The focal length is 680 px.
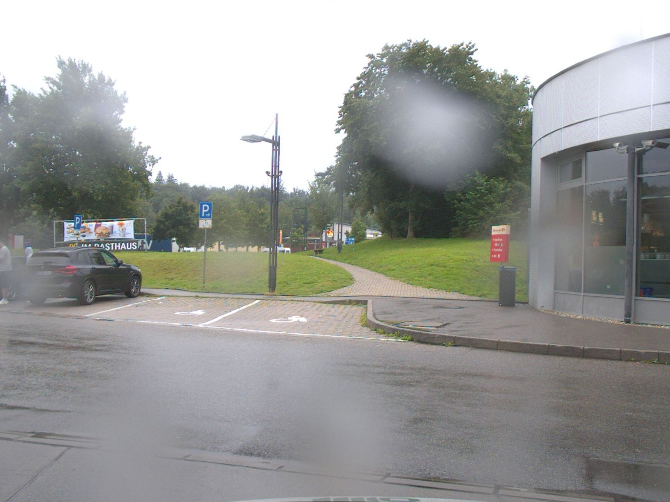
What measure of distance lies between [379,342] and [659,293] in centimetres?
659

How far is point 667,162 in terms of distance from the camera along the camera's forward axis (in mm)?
16655

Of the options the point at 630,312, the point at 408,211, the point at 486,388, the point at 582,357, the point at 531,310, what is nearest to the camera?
the point at 486,388

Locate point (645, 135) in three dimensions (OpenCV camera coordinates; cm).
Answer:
(637, -226, 1388)

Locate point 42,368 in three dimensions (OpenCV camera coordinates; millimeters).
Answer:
(-3811, 1465, 8804)

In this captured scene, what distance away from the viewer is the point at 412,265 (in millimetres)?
29930

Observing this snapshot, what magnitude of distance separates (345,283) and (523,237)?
17.8 m

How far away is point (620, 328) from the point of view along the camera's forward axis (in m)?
12.3

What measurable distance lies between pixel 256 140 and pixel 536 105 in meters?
8.88

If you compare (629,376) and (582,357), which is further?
(582,357)

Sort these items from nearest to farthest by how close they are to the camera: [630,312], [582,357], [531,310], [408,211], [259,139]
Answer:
[582,357] → [630,312] → [531,310] → [259,139] → [408,211]

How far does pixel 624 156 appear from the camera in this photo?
45.8ft

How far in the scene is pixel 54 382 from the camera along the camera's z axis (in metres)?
7.82

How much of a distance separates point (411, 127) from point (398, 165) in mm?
2628

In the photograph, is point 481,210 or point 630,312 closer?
point 630,312

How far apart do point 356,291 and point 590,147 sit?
31.2 ft

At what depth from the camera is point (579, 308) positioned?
1568 cm

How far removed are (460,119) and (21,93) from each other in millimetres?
31242

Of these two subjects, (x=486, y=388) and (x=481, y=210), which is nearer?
(x=486, y=388)

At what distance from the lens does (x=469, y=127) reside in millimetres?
40801

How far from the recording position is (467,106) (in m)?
47.4

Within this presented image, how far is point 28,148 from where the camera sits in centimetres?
5272

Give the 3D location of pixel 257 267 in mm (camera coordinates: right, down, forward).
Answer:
(-3199, 649, 28010)
